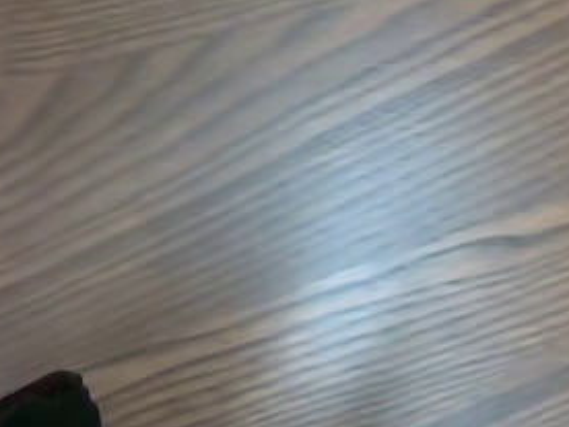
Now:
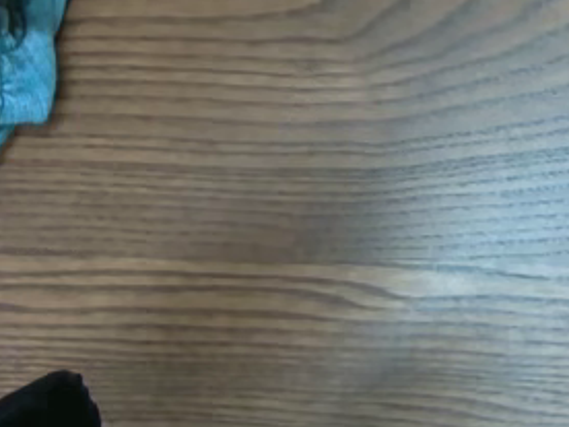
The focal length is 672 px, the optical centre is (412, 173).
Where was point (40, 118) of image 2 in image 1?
out of view
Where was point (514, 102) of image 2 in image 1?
[136, 169]
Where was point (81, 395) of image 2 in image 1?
on the gripper
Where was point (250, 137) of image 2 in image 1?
out of view
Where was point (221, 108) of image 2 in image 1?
out of view
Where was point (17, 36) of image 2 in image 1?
out of view
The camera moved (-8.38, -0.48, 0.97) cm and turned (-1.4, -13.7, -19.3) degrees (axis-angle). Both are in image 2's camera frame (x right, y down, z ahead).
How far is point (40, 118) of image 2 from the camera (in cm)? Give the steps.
Same point in image 1: out of view, so can't triangulate
Depth ≈ 26.3 cm
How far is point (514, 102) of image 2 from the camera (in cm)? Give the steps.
Same point in image 1: (136, 169)
Lens distortion: small
Corrected for the turn = (136, 169) rotated by (1.4, 13.7, 19.3) degrees = (325, 94)
Parallax in x = 325 - 514 = -189 px
Pixels from centre = 325 - 412 = -87 px
Depth = (focal length * move right - pixels from centre * move ahead) / parallax = (672 * (-8.38) - (-87) * 0.97) / (-189) = (-5631.36 - (-84.39)) / (-189) = -5546.97 / (-189) = 29.3 cm
